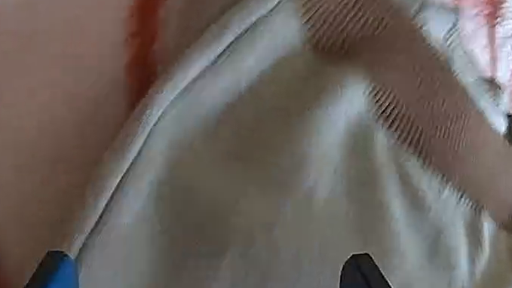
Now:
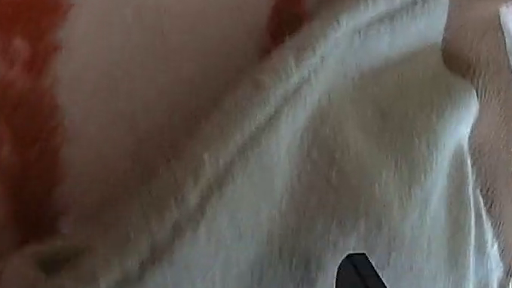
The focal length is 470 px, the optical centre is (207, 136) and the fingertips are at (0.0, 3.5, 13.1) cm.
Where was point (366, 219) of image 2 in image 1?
[236, 244]
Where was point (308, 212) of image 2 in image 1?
[175, 260]
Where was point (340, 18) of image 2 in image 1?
[165, 84]
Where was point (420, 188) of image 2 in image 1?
[301, 190]
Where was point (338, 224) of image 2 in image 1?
[210, 258]
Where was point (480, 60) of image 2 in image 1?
[362, 33]
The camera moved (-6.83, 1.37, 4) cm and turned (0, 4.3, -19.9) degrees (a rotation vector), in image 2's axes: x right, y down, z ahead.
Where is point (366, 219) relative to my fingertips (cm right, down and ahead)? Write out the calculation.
Match in image 1: (236, 244)
Lens distortion: small
Without the rotation = (236, 244) rotated by (0, -4.3, 19.9) degrees = (163, 241)
Shift in x = 163 - 366 = -203 px
Pixels from centre = 163 - 207 = -44 px
Depth = (focal length * move right - pixels from centre * move ahead) / shift = (470 * (-6.83) - (-44) * 4) / (-203) = (-3210.1 - (-176)) / (-203) = -3034.1 / (-203) = 14.9 cm
Right of the camera ≈ 5.3 cm
Down from the camera ≈ 2.8 cm
From the fingertips = (right, down, depth) - fingertips = (5.3, 2.8, 14.9) - (0.0, 3.5, 13.1) = (5.3, -0.7, 1.8) cm
Between the fingers? no
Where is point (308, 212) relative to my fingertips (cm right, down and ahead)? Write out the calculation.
Match in image 1: (175, 260)
Lens distortion: small
Without the rotation = (175, 260) rotated by (0, -4.3, 19.9) degrees = (99, 237)
Shift in x = 99 - 308 = -209 px
Pixels from centre = 99 - 207 = -108 px
Depth = (focal length * move right - pixels from centre * move ahead) / shift = (470 * (-6.83) - (-108) * 4) / (-209) = (-3210.1 - (-432)) / (-209) = -2778.1 / (-209) = 13.3 cm
Right of the camera = (x - centre x) * depth / focal length = (308 - 207) * 13.3 / 470 = 2.9 cm
Down from the camera = (y - centre y) * depth / focal length = (212 - 136) * 13.3 / 470 = 2.2 cm
From the fingertips = (right, down, depth) - fingertips = (2.9, 2.2, 13.3) - (0.0, 3.5, 13.1) = (2.9, -1.3, 0.2) cm
Between the fingers? maybe
